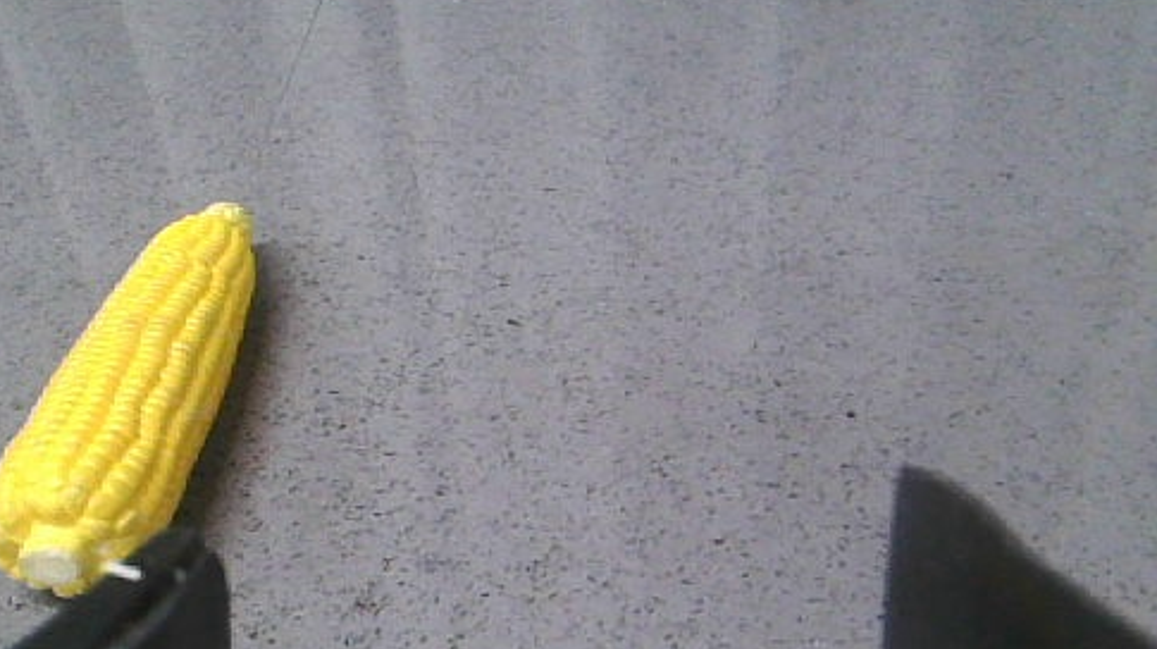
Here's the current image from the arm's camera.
To centre the corn in a zoomed-in view, which direction should the image itself be dragged, left or right?
Answer: right
Should a rope on the corn be pulled leftwards to centre it in the frame?
Answer: no
